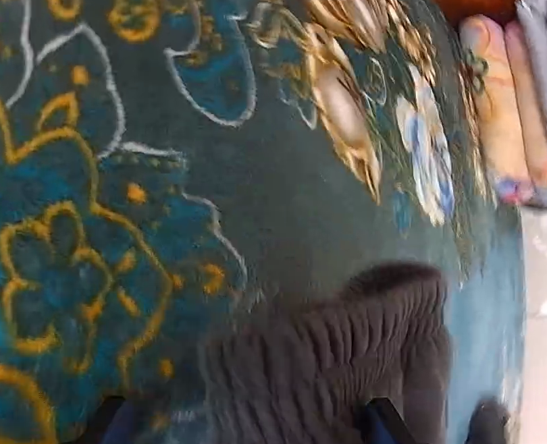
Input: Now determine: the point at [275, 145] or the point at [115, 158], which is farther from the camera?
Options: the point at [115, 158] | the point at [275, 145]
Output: the point at [275, 145]
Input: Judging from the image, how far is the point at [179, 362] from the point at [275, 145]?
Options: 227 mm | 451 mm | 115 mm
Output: 115 mm
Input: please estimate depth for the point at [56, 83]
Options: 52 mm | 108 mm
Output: 108 mm
